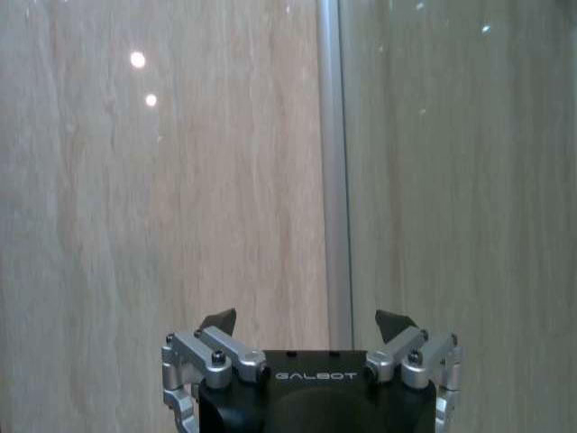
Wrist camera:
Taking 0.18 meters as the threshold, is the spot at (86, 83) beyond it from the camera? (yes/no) yes
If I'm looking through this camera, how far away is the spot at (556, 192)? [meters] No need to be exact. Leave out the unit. 0.84
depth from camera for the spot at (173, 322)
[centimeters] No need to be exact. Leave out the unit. 46
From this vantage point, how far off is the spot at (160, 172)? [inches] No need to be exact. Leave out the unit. 18
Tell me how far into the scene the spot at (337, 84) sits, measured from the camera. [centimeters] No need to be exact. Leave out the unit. 53
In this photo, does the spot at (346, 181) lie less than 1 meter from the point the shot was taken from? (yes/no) yes
